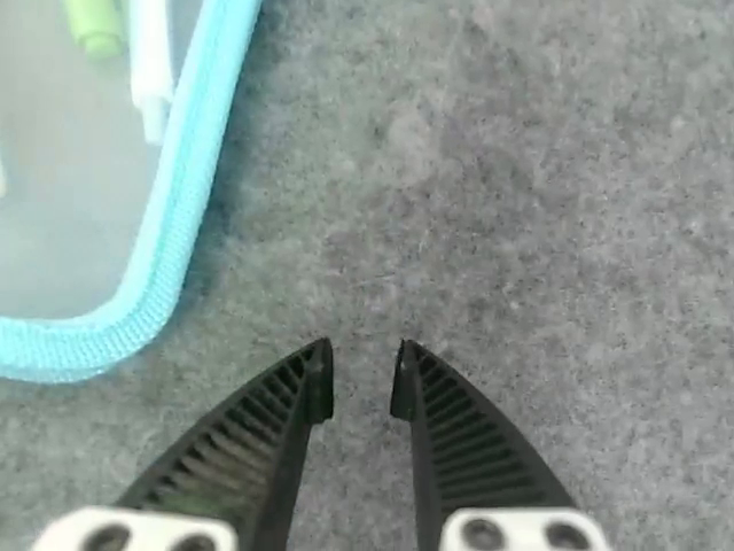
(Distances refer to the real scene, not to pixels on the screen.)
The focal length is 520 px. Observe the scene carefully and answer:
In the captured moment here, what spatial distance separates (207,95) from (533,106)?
0.097 metres

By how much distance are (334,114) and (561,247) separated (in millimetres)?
79

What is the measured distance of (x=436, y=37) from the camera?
15.8 cm

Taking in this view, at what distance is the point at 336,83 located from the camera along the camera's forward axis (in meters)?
0.151

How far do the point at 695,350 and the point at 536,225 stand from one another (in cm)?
6.4

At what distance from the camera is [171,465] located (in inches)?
3.44

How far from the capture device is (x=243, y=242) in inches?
5.53

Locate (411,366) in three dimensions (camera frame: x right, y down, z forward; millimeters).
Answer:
(8, 21, 120)

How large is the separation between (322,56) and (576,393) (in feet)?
0.405

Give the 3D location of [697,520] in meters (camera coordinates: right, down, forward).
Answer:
(0.096, 0.074, 0.156)

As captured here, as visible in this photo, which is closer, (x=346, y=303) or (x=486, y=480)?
(x=486, y=480)

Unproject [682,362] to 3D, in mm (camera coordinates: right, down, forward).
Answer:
(94, 27, 161)

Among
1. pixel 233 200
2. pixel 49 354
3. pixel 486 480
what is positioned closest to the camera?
pixel 486 480

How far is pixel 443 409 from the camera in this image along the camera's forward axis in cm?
10.5

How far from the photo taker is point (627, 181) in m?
0.165

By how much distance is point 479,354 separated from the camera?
149 mm

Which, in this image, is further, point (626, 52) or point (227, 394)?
point (626, 52)

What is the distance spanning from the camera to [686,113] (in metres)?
0.172

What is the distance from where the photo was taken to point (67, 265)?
13.1 centimetres

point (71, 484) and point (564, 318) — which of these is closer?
point (71, 484)

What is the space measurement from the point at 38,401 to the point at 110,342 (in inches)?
1.21

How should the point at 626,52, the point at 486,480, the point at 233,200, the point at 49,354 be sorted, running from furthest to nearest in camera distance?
the point at 626,52 → the point at 233,200 → the point at 49,354 → the point at 486,480
